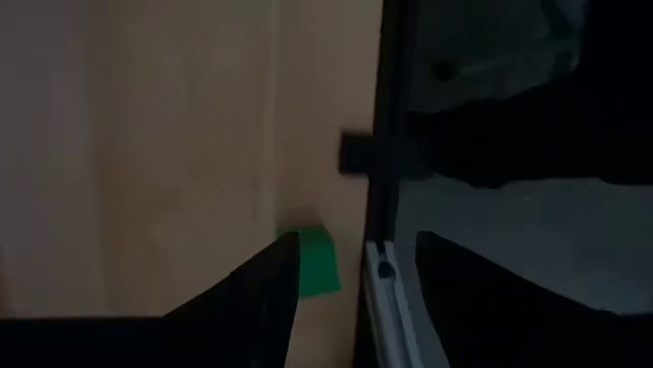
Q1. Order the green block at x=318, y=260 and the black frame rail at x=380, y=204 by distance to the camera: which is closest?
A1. I'd say the green block.

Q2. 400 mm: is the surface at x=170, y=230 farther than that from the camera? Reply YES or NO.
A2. NO

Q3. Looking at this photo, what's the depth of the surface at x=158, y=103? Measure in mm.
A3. 167 mm or so.

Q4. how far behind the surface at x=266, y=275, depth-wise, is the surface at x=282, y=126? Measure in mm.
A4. The surface at x=282, y=126 sits 112 mm further back.

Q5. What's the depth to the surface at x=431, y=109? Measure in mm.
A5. About 202 mm from the camera.

